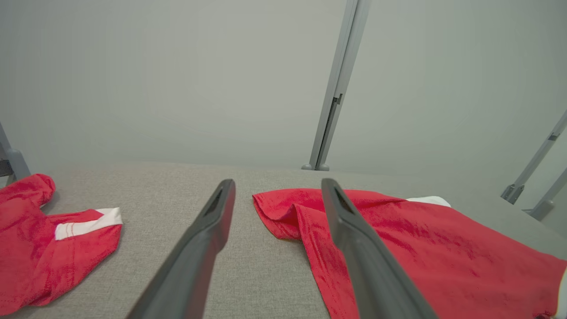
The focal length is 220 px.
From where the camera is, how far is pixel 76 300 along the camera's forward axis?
0.197 metres

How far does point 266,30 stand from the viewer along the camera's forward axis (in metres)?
0.587

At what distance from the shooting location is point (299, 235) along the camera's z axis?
0.287 meters

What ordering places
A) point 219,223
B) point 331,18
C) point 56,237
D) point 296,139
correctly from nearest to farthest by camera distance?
point 219,223 < point 56,237 < point 331,18 < point 296,139

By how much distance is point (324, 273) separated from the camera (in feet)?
0.833

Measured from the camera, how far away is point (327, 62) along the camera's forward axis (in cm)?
65.3

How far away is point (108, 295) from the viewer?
20.5 cm

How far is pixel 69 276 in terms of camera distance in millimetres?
203

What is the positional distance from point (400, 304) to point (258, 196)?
1.008 ft

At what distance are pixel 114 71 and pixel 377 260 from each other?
0.764m

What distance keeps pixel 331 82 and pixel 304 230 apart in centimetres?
55.8

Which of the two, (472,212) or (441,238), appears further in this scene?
(472,212)

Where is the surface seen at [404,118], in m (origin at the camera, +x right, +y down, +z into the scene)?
(0.441, -0.181, 0.783)

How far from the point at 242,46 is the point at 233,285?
59.3 centimetres

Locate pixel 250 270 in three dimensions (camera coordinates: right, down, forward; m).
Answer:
(-0.039, 0.119, 0.250)

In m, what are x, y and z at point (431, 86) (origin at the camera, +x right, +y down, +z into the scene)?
(0.511, -0.280, 0.735)

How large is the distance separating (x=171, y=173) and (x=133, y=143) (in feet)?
1.265

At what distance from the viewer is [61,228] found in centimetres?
23.9

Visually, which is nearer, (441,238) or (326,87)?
(441,238)

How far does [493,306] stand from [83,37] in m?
0.936

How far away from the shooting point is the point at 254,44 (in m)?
0.600

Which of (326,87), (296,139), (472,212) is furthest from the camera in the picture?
(296,139)

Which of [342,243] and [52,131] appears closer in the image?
[342,243]
